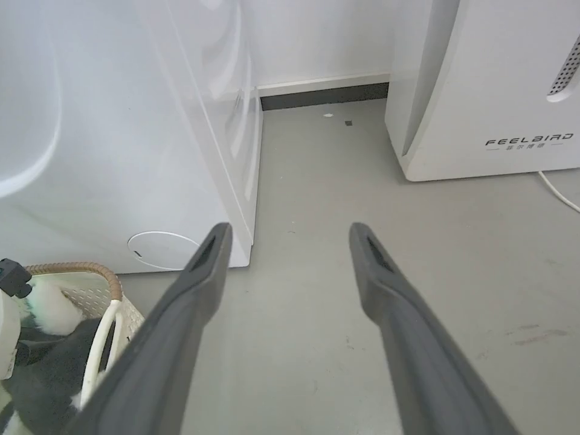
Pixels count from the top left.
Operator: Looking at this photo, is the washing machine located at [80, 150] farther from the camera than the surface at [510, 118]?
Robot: No
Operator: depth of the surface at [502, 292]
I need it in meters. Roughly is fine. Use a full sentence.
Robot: The camera is separated from the surface at [502, 292] by 0.44 meters.
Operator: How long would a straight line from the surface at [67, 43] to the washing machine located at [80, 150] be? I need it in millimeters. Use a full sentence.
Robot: The straight-line distance between the surface at [67, 43] and the washing machine located at [80, 150] is 111 millimeters.
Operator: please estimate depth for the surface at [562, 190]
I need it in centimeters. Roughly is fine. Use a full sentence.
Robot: The distance from the camera to the surface at [562, 190] is 54 centimeters.
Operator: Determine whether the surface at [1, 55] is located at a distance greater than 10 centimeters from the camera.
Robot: Yes
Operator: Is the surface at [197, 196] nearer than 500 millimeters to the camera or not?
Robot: Yes
